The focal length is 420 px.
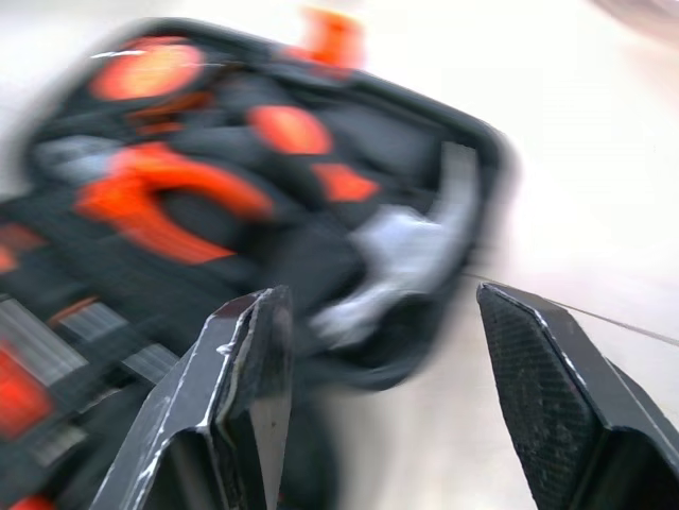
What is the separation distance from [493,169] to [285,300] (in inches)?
5.47

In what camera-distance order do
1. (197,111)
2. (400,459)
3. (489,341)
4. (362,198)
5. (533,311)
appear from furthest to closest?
(197,111) → (362,198) → (400,459) → (489,341) → (533,311)

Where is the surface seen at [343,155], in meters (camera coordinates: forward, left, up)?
(0.200, -0.004, 0.048)

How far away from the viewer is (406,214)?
0.607 ft

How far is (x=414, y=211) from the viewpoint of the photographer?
18.7cm

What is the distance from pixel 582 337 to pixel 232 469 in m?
0.059

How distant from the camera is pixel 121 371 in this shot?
175 mm

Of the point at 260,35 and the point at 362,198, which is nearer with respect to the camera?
the point at 362,198

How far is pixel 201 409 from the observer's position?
5.7cm

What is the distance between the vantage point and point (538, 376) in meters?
0.070

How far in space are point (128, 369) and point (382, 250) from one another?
0.387 ft

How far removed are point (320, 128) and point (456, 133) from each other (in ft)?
0.219

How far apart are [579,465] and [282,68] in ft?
0.736

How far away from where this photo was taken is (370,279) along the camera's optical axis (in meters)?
0.173

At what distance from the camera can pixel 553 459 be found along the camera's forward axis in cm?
6.6

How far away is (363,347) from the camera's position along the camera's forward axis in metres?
0.165

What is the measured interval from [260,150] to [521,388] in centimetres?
16.4

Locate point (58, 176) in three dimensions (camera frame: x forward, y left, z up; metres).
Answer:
(0.221, 0.148, 0.042)

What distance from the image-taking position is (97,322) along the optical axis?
18.4cm

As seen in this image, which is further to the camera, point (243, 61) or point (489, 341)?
point (243, 61)

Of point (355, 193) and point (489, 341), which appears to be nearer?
point (489, 341)

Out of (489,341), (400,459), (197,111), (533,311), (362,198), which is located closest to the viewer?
(533,311)

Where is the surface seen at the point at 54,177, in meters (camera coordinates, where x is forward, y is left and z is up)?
(0.221, 0.150, 0.042)
